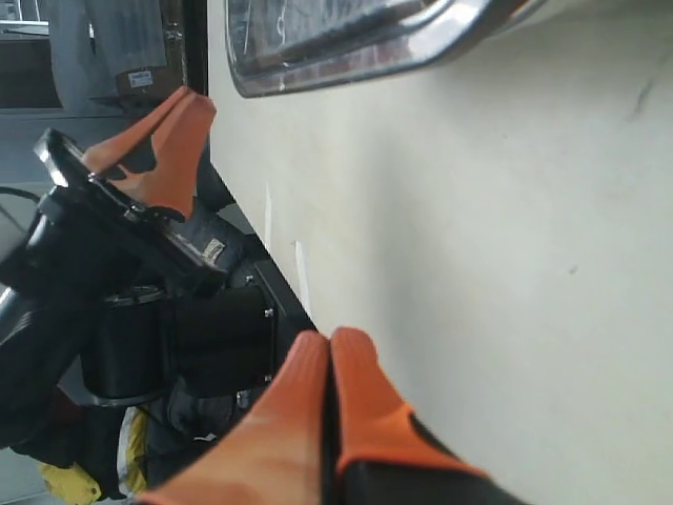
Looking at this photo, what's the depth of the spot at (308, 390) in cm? 8.8
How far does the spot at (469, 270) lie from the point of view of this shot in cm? 22.8
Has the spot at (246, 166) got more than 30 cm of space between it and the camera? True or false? True
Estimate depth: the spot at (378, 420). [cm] 8.0
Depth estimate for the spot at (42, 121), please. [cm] 210.5
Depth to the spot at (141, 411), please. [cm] 93.6
